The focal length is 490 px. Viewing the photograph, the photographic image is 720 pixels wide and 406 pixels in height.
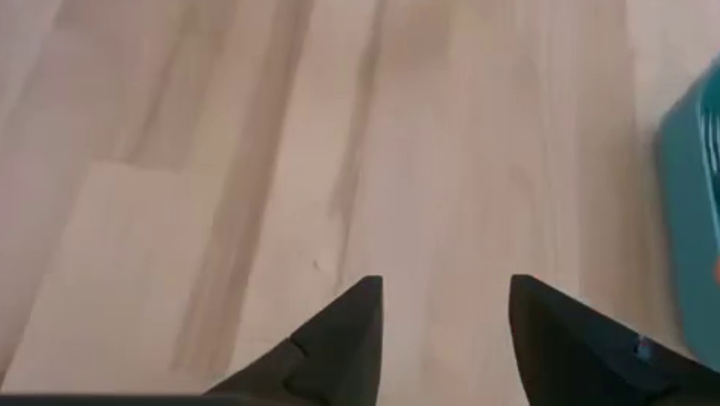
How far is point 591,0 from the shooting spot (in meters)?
0.356

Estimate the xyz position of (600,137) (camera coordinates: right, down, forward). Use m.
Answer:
(0.158, -0.043, 0.314)

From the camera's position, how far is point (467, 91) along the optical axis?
0.315 meters

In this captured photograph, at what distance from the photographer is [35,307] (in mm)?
245

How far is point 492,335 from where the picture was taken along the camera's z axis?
0.856 feet

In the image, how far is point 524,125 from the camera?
0.310 meters

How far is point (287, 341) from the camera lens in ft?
0.244

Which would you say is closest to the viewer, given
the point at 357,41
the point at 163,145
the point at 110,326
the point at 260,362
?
the point at 260,362

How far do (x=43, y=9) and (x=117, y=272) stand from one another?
0.552ft

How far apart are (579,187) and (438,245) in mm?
101

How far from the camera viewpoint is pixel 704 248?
0.257 meters

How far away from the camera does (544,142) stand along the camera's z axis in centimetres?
30.8

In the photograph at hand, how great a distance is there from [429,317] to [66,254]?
185 millimetres

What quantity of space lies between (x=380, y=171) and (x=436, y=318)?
89 mm

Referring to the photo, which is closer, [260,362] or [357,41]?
[260,362]

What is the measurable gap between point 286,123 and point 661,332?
0.248 m

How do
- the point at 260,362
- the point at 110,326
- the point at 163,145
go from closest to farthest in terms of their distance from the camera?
the point at 260,362
the point at 110,326
the point at 163,145

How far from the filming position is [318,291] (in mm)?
261

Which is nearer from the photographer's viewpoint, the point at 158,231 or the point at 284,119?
the point at 158,231

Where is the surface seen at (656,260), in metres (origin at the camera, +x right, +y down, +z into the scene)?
(0.180, 0.035, 0.286)

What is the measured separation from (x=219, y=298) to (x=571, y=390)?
0.685ft

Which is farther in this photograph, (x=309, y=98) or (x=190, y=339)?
(x=309, y=98)

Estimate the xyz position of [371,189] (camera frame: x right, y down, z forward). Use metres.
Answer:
(0.007, -0.008, 0.284)
